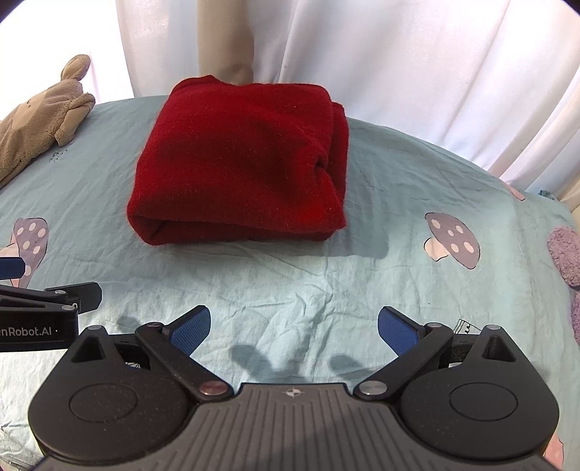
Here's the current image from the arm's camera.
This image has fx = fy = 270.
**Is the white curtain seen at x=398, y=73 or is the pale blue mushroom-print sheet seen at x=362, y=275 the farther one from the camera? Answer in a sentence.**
Of the two, the white curtain seen at x=398, y=73 and the pale blue mushroom-print sheet seen at x=362, y=275, the farther is the white curtain.

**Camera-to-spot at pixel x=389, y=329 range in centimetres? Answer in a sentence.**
From the viewpoint of this photo, the spot at pixel x=389, y=329 is 12.4 cm away.

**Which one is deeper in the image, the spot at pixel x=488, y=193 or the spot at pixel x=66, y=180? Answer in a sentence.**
Between the spot at pixel x=66, y=180 and the spot at pixel x=488, y=193, the greater distance from the camera belongs to the spot at pixel x=488, y=193.

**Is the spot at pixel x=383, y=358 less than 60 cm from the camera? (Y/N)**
Y

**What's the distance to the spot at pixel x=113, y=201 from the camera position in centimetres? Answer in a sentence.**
The estimated depth of the spot at pixel x=113, y=201 from the camera is 30.8 cm.

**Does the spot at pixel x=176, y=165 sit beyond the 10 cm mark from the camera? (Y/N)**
Y

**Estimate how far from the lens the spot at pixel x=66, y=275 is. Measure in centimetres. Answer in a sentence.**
The estimated depth of the spot at pixel x=66, y=275 from the camera is 24.3 cm.

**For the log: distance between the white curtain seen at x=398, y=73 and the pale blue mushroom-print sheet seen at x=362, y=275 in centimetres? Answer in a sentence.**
From the white curtain seen at x=398, y=73 to the pale blue mushroom-print sheet seen at x=362, y=275 it is 34.5 cm.

